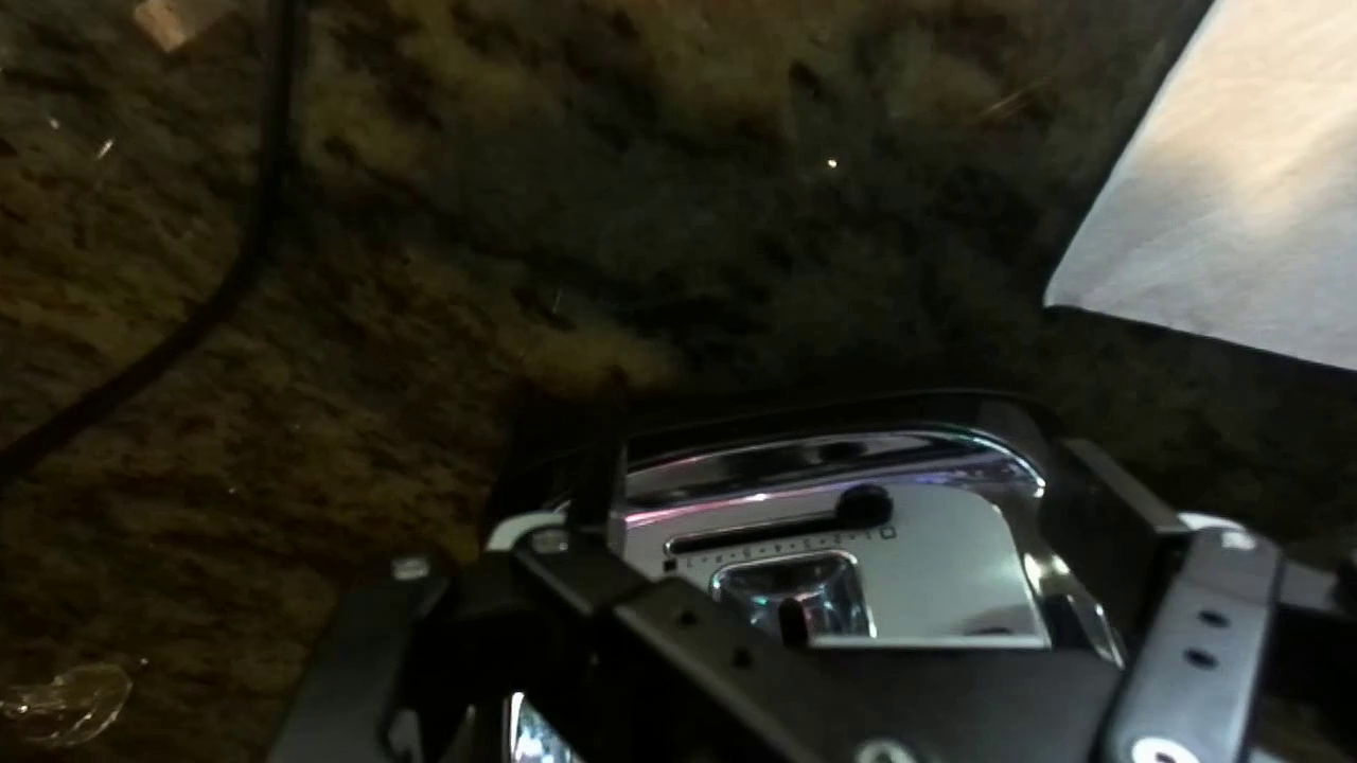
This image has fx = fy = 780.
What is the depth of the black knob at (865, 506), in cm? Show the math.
Physical size ~ 1.3 cm
Edge pixels: (835, 506), (892, 506)
Size in the image = 892 - 835 = 57 px
Distance from the camera = focal length * physical size / size in the image = 780 * 1.3 / 57 = 17.8 cm
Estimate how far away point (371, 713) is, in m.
0.083
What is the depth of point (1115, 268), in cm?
20.7
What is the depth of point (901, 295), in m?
0.216
